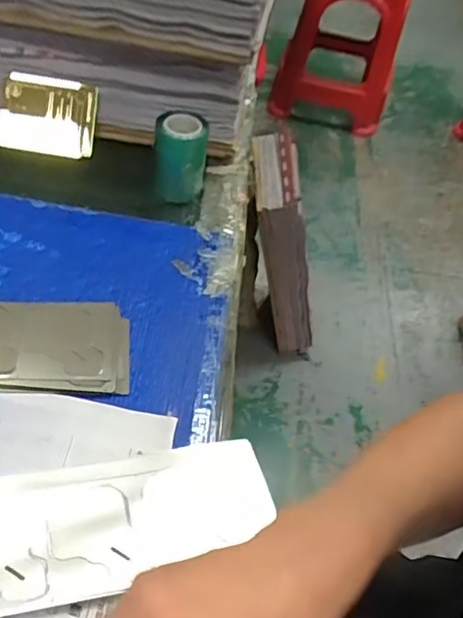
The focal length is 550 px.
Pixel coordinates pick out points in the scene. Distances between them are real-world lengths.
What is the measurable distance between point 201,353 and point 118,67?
0.303 meters

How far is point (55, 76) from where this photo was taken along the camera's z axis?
580mm

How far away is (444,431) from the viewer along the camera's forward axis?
357 mm

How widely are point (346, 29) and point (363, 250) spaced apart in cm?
75.1

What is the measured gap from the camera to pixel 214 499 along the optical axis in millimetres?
356

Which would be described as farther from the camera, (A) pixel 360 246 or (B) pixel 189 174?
(A) pixel 360 246

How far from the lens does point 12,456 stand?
34.6 centimetres

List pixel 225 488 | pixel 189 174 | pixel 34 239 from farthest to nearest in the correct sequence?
pixel 189 174 > pixel 34 239 > pixel 225 488

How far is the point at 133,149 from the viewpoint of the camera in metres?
0.619

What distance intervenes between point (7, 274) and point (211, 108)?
0.273 meters

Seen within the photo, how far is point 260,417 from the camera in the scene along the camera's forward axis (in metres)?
1.315

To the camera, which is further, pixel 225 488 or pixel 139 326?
pixel 139 326

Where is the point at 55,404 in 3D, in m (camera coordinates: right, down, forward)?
(-0.128, 0.070, 0.381)

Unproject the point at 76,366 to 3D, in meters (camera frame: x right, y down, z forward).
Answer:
(-0.117, 0.044, 0.401)

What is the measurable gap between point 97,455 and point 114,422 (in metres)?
0.029

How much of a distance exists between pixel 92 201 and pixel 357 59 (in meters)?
1.812

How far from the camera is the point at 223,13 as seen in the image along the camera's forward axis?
1.714 ft

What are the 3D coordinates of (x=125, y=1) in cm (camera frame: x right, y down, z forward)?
(-9.5, -25.2, 52.2)

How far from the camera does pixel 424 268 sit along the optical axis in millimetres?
1801

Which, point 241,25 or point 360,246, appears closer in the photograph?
point 241,25

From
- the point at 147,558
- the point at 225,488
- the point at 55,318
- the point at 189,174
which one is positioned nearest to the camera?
the point at 147,558

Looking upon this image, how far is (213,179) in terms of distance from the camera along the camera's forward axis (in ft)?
1.990

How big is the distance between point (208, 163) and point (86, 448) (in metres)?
0.363
